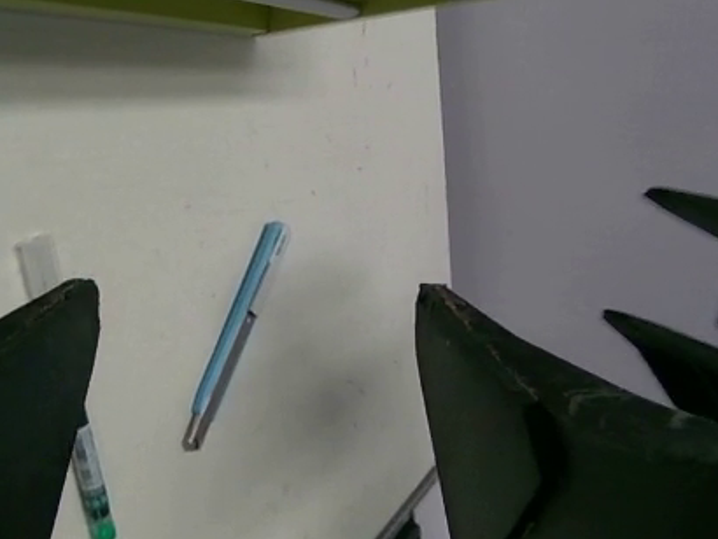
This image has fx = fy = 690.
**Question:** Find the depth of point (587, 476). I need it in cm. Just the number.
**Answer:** 7.1

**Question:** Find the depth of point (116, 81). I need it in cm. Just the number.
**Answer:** 30.1

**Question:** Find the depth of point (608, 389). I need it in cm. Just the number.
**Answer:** 9.2

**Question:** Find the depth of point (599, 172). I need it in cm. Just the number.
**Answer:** 68.2

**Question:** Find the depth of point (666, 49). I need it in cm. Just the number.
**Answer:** 63.2

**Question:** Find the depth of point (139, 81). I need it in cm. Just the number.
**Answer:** 31.4

